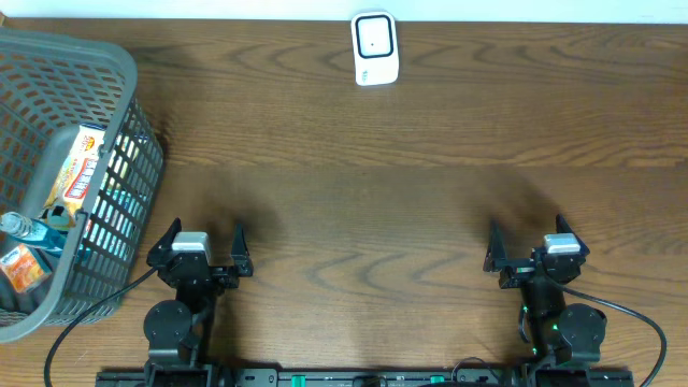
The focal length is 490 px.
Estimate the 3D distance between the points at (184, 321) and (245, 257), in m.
0.135
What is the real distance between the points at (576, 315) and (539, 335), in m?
0.086
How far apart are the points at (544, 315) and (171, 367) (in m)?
0.503
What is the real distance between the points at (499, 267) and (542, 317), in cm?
8.8
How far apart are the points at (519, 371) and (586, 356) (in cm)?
14.8
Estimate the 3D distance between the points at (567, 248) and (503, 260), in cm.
12.7
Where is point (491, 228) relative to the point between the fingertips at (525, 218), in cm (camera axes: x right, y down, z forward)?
-5.2, 1.5, -0.1
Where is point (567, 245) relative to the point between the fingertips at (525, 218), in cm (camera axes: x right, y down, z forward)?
6.2, 4.1, -0.7
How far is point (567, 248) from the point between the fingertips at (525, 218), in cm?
7.7
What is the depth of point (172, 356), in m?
0.571
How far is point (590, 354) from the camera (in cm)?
58.1
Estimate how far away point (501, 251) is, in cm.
71.1
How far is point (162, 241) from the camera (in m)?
0.711
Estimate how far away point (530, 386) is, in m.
0.644
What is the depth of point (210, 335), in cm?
67.5
